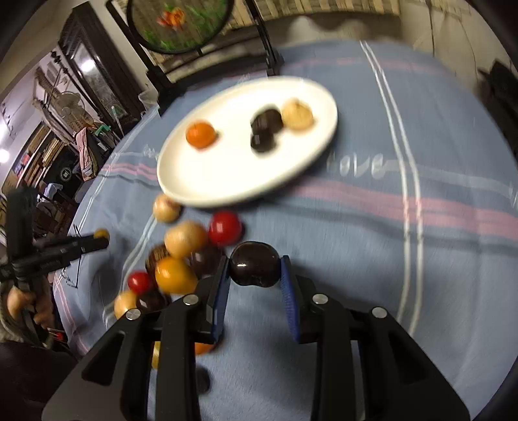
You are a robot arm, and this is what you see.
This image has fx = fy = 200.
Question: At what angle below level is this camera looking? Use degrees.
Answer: 52 deg

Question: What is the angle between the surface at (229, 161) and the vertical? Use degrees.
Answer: 88 deg

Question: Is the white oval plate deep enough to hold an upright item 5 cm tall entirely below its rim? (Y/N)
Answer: N

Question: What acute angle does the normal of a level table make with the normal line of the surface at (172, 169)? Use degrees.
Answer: 45 deg

